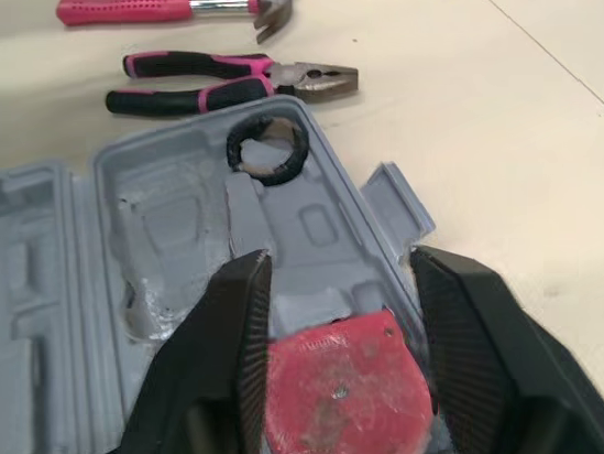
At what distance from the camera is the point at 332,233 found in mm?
207

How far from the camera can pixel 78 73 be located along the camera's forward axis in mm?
307

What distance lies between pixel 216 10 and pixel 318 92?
13.2 cm

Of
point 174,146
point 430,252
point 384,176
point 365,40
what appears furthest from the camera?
point 365,40

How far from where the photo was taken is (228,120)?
24.4cm

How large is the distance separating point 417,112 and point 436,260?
0.21m

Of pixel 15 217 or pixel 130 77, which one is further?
pixel 130 77

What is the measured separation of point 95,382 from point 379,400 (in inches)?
4.22

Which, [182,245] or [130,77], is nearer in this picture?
[182,245]

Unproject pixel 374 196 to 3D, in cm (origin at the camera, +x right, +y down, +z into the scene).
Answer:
(3.4, -1.4, 20.6)

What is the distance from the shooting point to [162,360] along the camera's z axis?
6.5 centimetres

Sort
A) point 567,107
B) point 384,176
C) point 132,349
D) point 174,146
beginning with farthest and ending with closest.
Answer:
point 567,107
point 174,146
point 384,176
point 132,349

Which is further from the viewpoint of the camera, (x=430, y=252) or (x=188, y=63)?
(x=188, y=63)

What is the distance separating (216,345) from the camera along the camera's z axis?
0.216ft

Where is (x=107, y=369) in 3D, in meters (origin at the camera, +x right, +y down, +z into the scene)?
(-0.076, 0.055, 0.166)

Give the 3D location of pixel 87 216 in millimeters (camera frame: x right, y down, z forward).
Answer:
(-106, -5, 210)

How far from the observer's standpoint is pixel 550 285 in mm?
209

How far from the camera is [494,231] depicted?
227 millimetres

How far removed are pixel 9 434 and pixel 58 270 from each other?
69 mm

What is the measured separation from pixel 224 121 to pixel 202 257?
84 mm

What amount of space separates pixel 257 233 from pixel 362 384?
0.270ft

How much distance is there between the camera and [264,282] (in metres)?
0.09

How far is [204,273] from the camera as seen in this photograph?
199 millimetres
